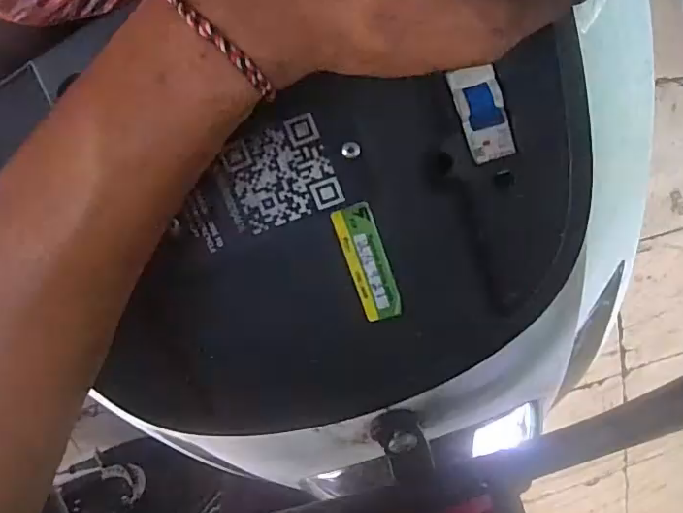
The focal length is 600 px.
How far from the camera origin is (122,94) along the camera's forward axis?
14.9 cm

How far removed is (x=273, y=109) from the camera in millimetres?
213

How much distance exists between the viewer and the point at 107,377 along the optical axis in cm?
25.5

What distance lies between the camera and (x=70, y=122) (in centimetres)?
15.3

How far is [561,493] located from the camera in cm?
131.2

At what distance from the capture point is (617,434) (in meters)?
0.265
